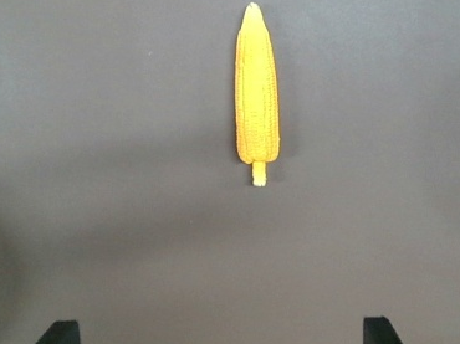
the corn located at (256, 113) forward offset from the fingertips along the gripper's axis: 38 centimeters
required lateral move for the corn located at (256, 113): right
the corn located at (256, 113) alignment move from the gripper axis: right 2 centimeters, up 6 centimeters
